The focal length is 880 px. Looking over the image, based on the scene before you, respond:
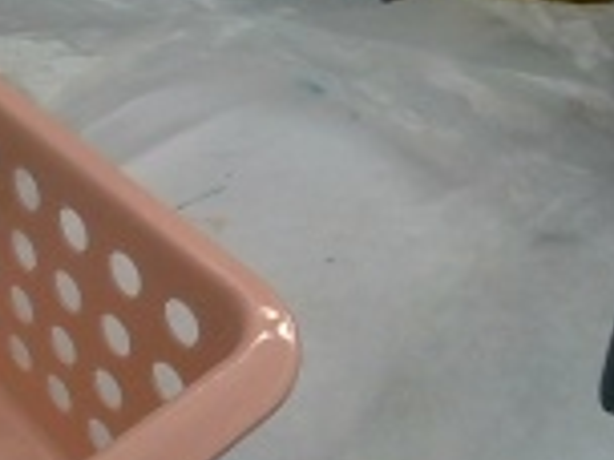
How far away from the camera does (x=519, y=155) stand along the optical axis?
13.35 inches

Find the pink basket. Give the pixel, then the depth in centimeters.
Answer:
(123, 312), 16.0 centimeters

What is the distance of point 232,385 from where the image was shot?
4.88 inches

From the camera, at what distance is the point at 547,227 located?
0.310m

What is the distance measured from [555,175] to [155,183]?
0.143 meters

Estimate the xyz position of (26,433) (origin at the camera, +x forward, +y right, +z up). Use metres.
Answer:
(0.201, -0.067, -0.049)

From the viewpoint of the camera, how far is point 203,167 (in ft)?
0.985

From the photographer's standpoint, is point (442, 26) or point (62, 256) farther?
point (442, 26)

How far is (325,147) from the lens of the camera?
32.1 centimetres

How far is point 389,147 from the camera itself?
328 mm

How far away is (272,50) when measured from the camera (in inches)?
14.17

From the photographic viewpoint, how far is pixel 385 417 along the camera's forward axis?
0.234 m

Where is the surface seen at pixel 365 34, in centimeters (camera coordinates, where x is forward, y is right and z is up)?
(38.7, 2.2, 8.2)

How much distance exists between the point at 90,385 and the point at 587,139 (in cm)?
24.2

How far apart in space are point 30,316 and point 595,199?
214 millimetres

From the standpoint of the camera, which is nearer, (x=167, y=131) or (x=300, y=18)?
(x=167, y=131)

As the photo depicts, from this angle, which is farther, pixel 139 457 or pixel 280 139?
pixel 280 139

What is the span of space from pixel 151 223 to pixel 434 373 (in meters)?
0.125
